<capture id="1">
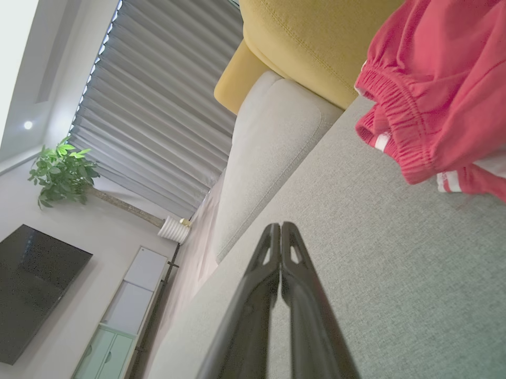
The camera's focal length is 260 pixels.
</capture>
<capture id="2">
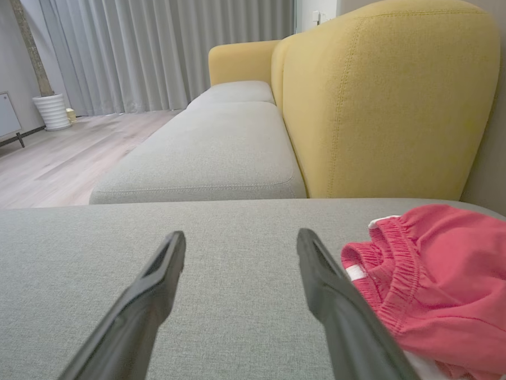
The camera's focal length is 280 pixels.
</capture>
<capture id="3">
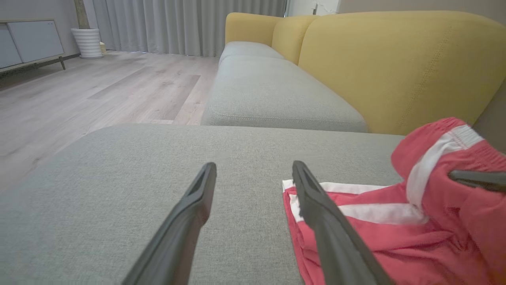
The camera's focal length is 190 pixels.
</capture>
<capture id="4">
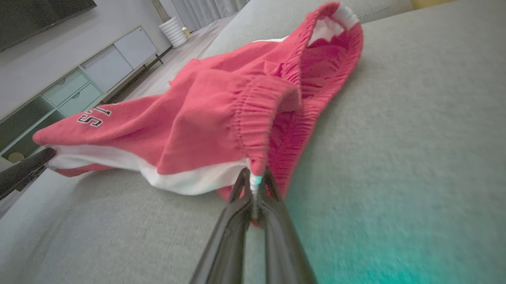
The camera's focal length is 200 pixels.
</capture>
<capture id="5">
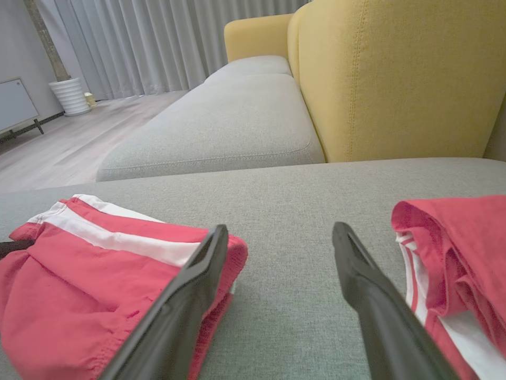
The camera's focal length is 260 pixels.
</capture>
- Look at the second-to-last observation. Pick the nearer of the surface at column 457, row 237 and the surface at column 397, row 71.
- the surface at column 457, row 237
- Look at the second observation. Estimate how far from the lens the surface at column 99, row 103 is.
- 3.81 m
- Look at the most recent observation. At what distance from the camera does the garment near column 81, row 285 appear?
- 0.21 m
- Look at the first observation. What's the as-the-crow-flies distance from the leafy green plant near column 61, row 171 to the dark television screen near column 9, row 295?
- 1.53 m
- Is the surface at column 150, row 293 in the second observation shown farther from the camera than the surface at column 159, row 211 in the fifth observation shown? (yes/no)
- no
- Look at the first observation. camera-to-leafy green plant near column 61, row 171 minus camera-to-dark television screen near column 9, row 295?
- 1.04 m
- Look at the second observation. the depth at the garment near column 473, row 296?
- 0.20 m
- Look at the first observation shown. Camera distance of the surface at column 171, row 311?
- 2.32 m
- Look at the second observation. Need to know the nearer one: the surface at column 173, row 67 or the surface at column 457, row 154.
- the surface at column 457, row 154
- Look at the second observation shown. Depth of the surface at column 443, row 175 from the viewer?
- 0.57 m
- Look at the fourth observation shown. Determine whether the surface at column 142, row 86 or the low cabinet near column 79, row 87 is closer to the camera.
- the low cabinet near column 79, row 87
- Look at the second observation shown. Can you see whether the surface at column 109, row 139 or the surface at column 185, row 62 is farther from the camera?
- the surface at column 185, row 62
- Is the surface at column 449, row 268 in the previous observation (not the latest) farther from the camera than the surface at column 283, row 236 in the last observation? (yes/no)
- no
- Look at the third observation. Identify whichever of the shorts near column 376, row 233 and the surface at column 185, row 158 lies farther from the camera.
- the surface at column 185, row 158
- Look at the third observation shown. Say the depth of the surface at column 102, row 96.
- 1.48 m
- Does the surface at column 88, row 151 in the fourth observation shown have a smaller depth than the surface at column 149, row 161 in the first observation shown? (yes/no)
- yes
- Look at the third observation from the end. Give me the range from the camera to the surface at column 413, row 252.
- 0.18 m
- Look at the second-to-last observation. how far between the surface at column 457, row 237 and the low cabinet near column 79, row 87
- 2.59 m
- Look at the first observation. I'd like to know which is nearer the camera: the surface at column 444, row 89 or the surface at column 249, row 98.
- the surface at column 444, row 89
